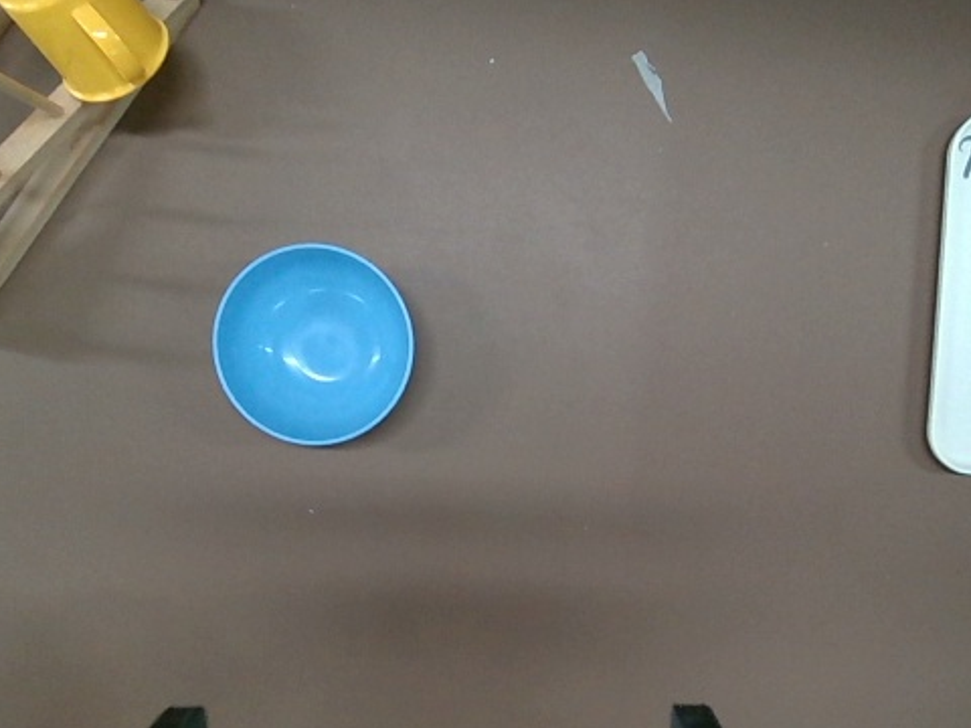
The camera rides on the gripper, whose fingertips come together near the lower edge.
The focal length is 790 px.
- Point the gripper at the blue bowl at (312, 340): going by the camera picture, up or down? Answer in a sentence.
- Pointing the TCP at the blue bowl at (312, 340) means moving it in the image up.
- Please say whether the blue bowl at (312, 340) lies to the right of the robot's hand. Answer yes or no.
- No.
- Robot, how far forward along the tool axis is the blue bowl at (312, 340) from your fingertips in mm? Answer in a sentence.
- The gripper's remaining advance to be level with the blue bowl at (312, 340) is 406 mm.
